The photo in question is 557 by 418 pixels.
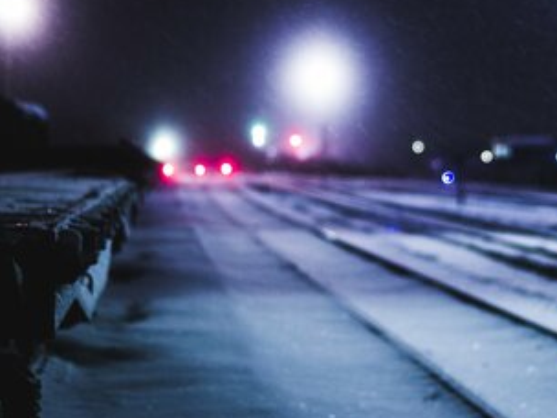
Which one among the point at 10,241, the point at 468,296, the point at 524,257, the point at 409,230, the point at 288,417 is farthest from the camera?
the point at 409,230

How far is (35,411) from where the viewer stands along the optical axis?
432 cm

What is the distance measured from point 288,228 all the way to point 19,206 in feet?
69.1

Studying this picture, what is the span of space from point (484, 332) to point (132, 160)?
965 centimetres

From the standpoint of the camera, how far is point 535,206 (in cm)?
3830

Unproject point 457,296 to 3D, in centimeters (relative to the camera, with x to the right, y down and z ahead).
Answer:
(253, 123, 1353)

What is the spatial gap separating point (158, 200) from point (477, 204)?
1418 cm

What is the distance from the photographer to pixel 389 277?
15.8m

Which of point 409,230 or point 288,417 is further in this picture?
point 409,230

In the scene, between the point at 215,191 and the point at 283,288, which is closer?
the point at 283,288

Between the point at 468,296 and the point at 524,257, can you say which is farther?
the point at 524,257

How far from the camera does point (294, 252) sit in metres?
20.1

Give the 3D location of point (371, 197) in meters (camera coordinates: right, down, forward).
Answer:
(4.56, -0.59, 47.04)

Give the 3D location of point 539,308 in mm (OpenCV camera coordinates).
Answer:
(3359, 1287, 12228)

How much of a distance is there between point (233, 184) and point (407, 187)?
14164 millimetres

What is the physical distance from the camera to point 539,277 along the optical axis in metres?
15.6

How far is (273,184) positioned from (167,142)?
43.3 feet

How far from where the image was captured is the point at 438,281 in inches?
590

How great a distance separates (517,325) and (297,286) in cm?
448

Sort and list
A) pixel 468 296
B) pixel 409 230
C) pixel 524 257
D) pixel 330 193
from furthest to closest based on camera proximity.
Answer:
pixel 330 193 → pixel 409 230 → pixel 524 257 → pixel 468 296

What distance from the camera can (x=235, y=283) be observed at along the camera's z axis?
15229 millimetres

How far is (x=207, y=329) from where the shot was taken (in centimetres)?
1114

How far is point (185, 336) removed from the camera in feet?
35.1
